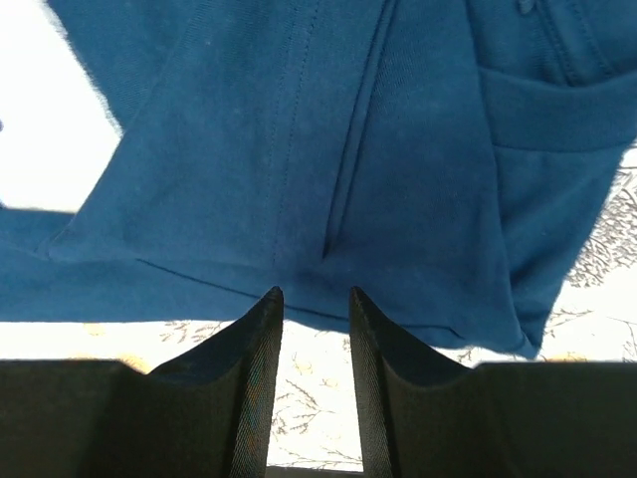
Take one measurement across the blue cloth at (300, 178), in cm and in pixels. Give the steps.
Physical span ≈ 19.0 cm
Opposite edges: (101, 178), (612, 178)
Apparent span = 612 − 101 = 511 px
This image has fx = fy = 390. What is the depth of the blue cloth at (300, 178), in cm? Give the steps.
Distance from the camera = focal length × physical span / apparent span = 390 × 19.0 / 511 = 14.5 cm
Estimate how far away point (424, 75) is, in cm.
12.1
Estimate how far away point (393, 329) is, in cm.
9.9
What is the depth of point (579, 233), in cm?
13.9
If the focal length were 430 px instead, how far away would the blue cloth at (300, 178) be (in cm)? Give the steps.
Distance from the camera = focal length × physical span / apparent span = 430 × 19.0 / 511 = 16.0 cm
